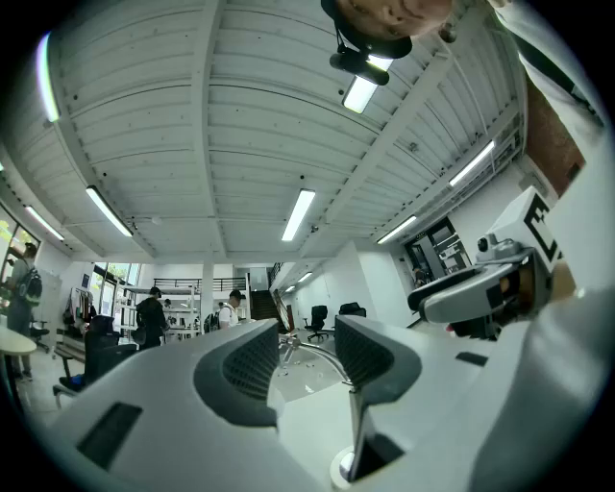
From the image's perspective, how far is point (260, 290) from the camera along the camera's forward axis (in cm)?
595.1

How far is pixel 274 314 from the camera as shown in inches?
208.13

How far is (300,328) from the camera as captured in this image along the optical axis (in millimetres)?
5871
